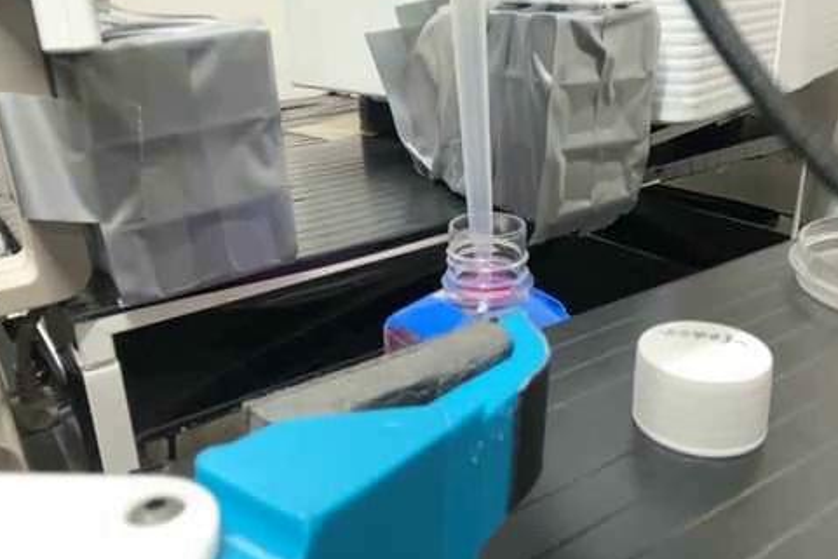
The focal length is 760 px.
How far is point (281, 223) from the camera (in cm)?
36.6
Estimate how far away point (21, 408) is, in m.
0.368
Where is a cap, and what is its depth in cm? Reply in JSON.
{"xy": [704, 385], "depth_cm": 22.1}
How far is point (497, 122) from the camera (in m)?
0.435
